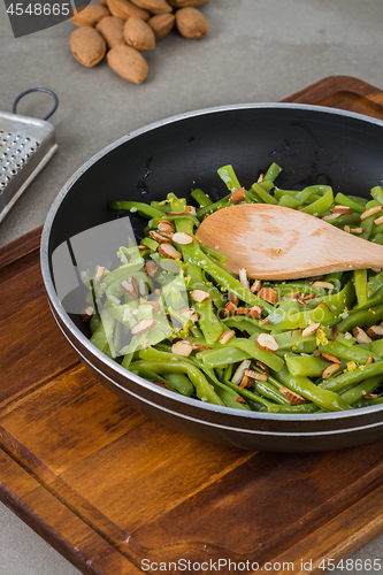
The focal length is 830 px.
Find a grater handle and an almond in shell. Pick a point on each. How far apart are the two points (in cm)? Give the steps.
Grater handle: pixel (38, 90), depth ≈ 59.9 cm
Almond in shell: pixel (87, 46), depth ≈ 65.7 cm
Offset in the image plane ≈ 5.6 cm
Depth offset = 65.7 - 59.9 = 5.8 cm
Straight-line distance = √(offset in the image plane² + depth offset²) = √(5.6² + 5.8²) = 8.1 cm
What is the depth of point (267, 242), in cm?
49.2
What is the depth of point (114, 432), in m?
0.438
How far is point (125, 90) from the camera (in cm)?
67.7
